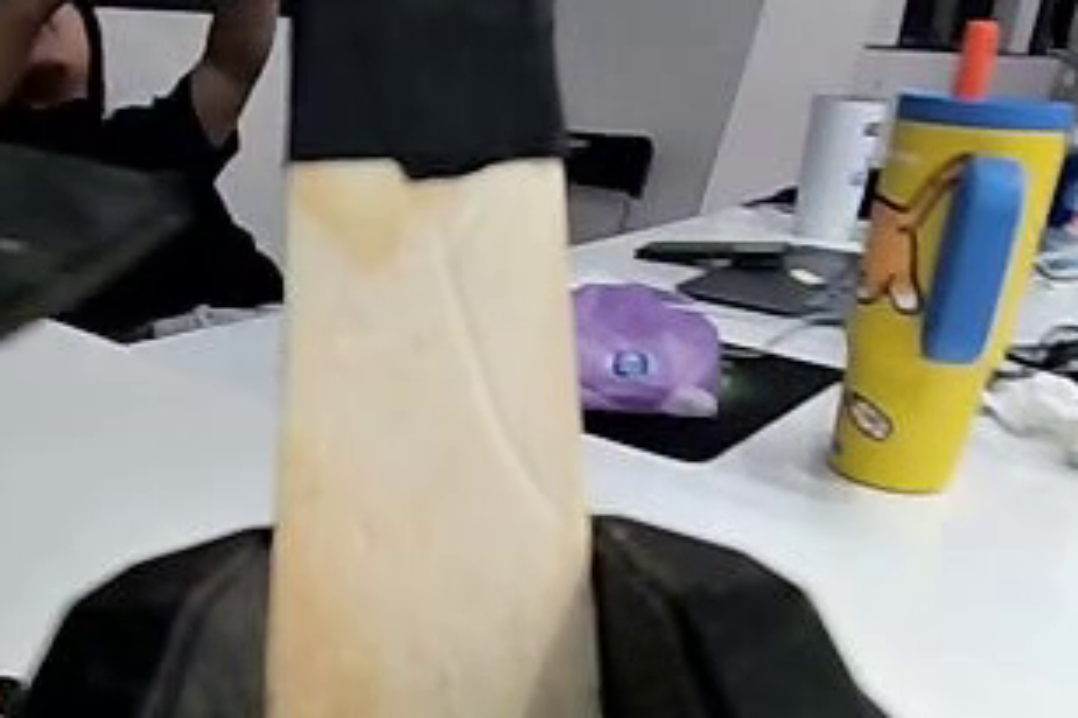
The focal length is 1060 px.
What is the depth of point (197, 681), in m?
0.07
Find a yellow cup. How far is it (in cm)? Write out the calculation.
Pixel: (967, 183)
Opposite edges: (896, 488), (989, 103)
Span in the image = √((989 − 896)² + (488 − 103)²) = 396 px
True span ≈ 19.9 cm
Distance from the camera = focal length × true span ÷ span in the image = 1060 × 19.9 ÷ 396 = 53.3 cm
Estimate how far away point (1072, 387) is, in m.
0.72
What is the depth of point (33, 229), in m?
0.12
